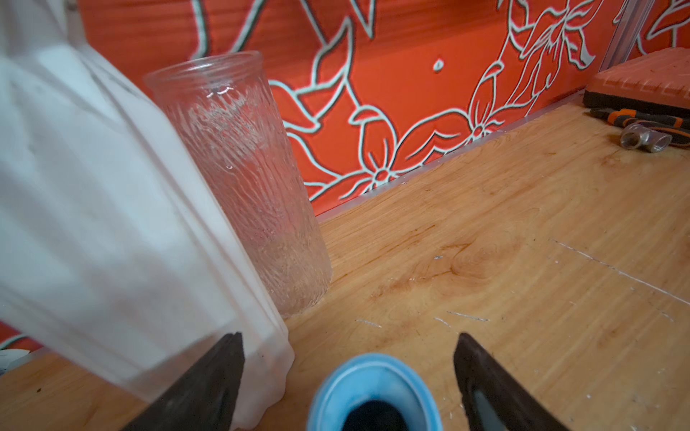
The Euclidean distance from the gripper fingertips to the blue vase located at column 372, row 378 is 0.016 metres.
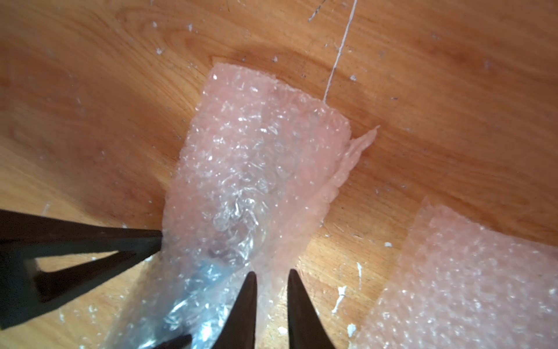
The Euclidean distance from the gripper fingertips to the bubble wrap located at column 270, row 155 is 0.067 metres.
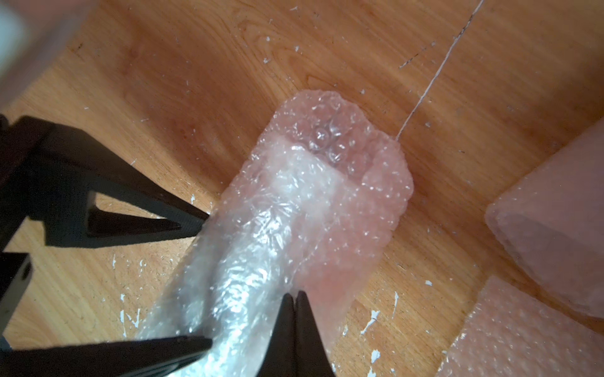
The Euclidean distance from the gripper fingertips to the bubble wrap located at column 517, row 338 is 0.166 metres.
